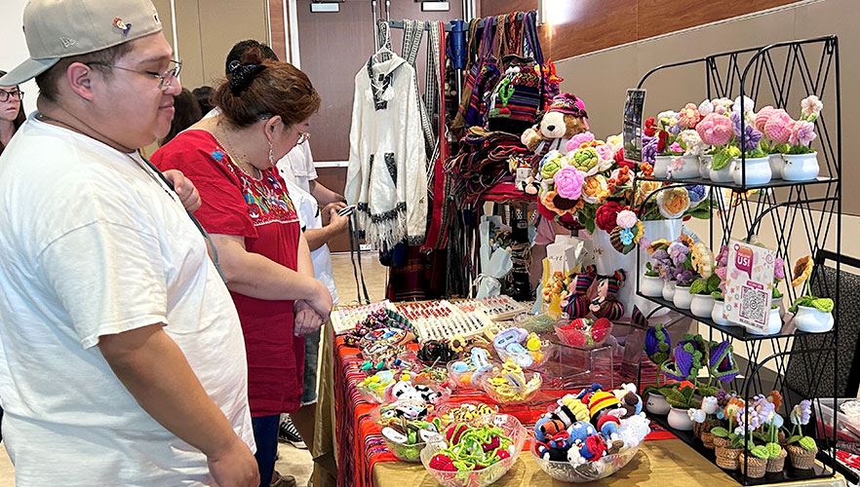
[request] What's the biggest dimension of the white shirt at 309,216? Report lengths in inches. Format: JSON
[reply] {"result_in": 27.2}
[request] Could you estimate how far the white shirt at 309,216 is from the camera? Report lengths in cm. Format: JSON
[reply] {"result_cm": 454.3}
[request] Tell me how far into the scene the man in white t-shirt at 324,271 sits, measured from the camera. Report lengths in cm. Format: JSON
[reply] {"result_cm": 467.9}
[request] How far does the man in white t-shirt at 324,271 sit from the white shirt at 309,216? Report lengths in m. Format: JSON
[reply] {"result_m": 0.281}
